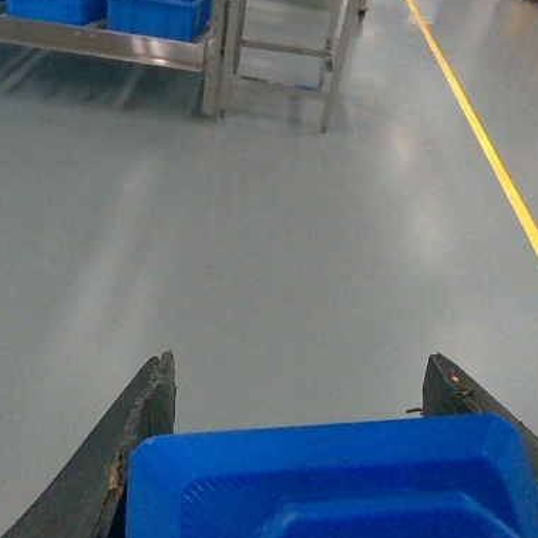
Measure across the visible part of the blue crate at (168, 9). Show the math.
Physical size ≈ 36.1 cm
Opposite edges: (108, 1), (203, 15)
Size in the image = √((203 − 108)² + (15 − 1)²) = 96 px
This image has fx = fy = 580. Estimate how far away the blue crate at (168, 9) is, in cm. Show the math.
Distance = focal length × physical size / size in the image = 580 × 36.1 / 96 = 218.1 cm
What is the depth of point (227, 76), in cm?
247.2
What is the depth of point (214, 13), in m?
2.27
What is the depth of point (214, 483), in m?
0.06
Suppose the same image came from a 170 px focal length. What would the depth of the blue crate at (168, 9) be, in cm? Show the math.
Distance = focal length × physical size / size in the image = 170 × 36.1 / 96 = 63.9 cm
